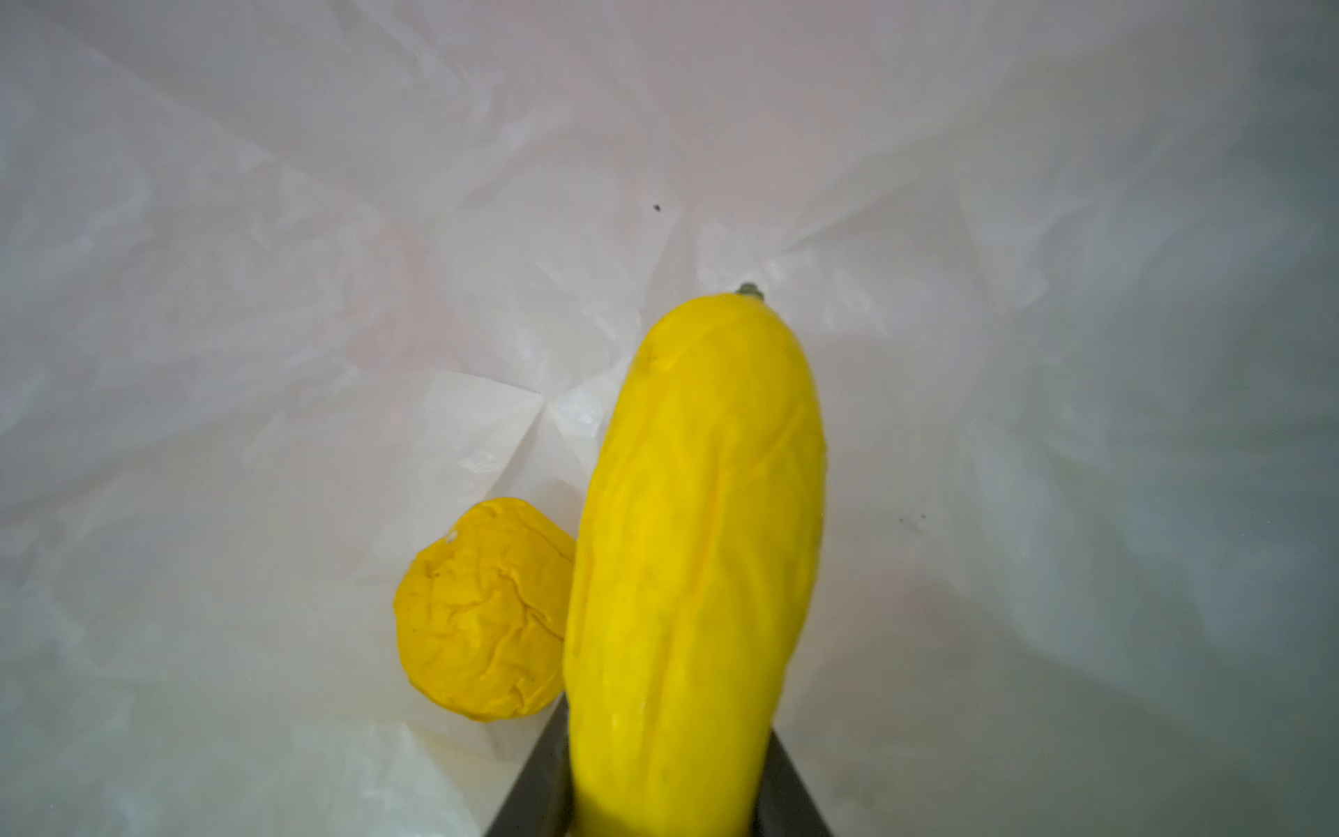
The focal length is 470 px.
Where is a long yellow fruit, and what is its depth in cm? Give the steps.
Location: (699, 536)
Endpoints: (576, 554), (812, 582)
Apparent size = sqrt((812 - 576)^2 + (582 - 554)^2) = 238 px
True size ≈ 3.7 cm
Depth = focal length * true size / apparent size = 470 * 3.7 / 238 = 7.3 cm
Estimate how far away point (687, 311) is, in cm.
7.8
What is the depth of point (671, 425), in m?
0.071
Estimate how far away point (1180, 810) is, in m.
0.103
